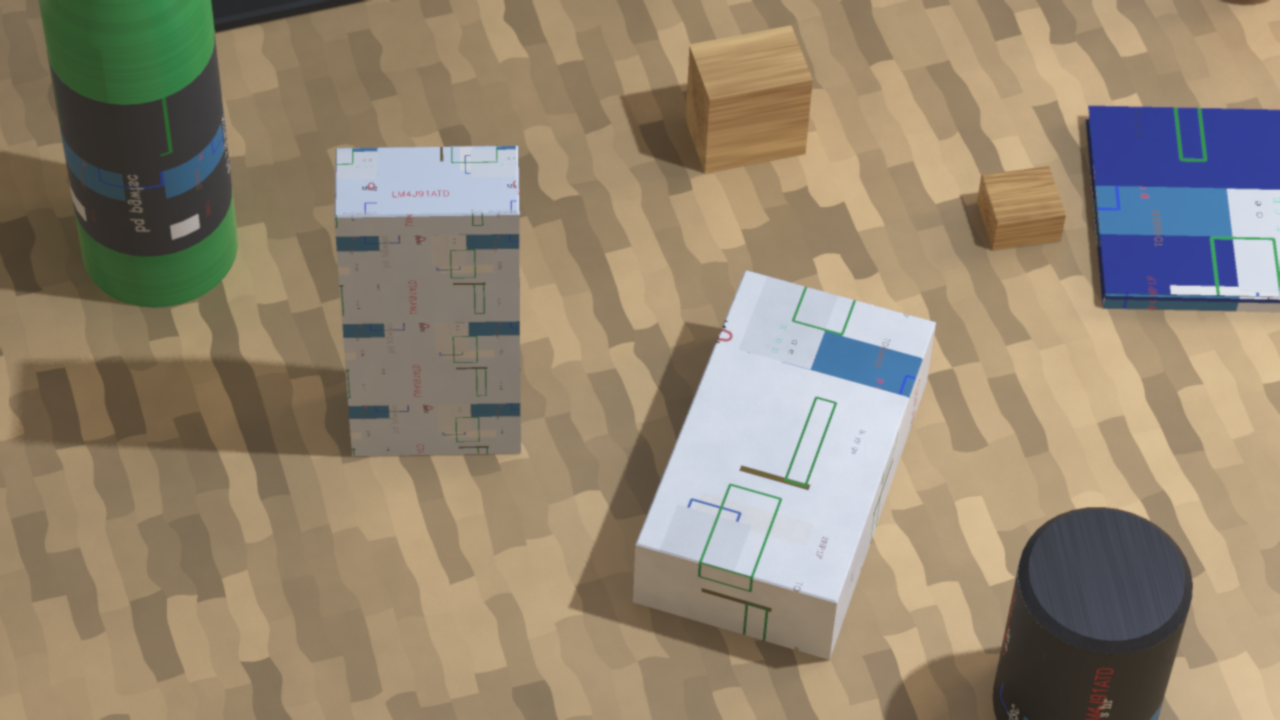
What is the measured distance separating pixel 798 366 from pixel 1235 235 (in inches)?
9.83

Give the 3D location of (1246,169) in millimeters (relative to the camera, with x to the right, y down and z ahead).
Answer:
(302, -95, 1711)

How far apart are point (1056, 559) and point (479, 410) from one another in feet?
0.947

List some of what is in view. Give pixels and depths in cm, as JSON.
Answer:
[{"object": "box", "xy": [783, 464], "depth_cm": 155.2}]

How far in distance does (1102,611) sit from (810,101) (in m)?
0.362

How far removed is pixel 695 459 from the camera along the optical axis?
1552 millimetres

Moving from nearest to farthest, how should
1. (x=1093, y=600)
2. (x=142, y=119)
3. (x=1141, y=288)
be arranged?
(x=1093, y=600)
(x=142, y=119)
(x=1141, y=288)

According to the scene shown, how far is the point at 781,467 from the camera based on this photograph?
1.551 m

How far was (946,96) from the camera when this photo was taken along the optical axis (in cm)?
175.0

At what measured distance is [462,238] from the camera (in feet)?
4.852

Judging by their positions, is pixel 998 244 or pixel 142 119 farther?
pixel 998 244

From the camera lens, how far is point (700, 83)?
1.683 metres

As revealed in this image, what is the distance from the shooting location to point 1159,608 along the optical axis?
1.438 m

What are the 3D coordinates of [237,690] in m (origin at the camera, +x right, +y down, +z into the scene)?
(-0.180, 0.147, 1.531)

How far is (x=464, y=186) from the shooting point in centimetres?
147.5

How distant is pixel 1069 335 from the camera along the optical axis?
5.448ft

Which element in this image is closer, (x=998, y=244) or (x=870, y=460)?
(x=870, y=460)

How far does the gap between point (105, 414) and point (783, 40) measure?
37.9 cm
